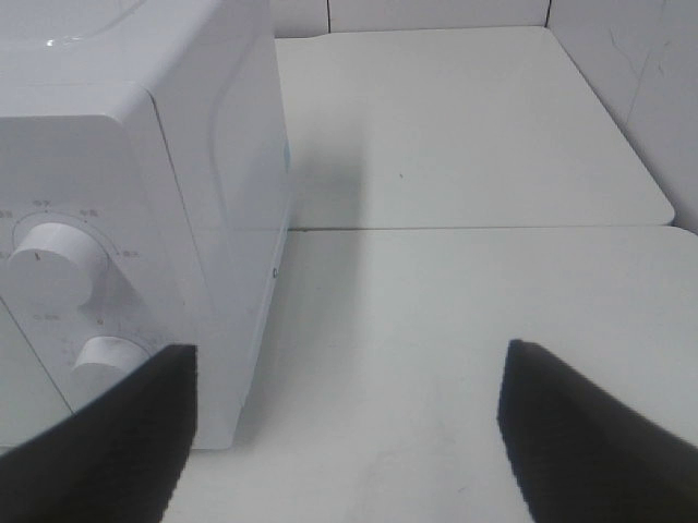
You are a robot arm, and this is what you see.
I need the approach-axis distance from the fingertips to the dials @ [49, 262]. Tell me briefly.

Along the tool axis, the dials @ [49, 262] sits beyond the tool tip by 120 mm.

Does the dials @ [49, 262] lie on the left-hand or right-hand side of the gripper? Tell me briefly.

To reach the dials @ [49, 262], the hand has to go left.

